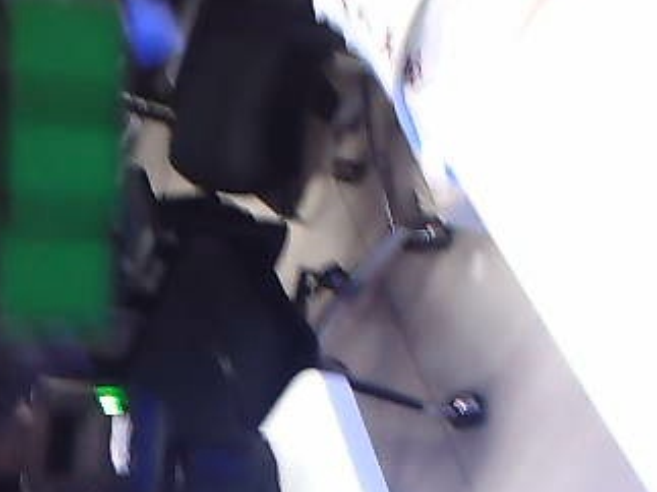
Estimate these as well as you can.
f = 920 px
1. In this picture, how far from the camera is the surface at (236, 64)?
1523 millimeters
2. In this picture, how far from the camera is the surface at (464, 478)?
1573 millimeters
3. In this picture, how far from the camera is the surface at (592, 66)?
419 millimeters
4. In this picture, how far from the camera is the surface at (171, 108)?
1608 millimeters
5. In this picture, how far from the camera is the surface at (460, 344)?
1676 millimeters
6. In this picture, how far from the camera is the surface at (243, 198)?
1622 millimeters
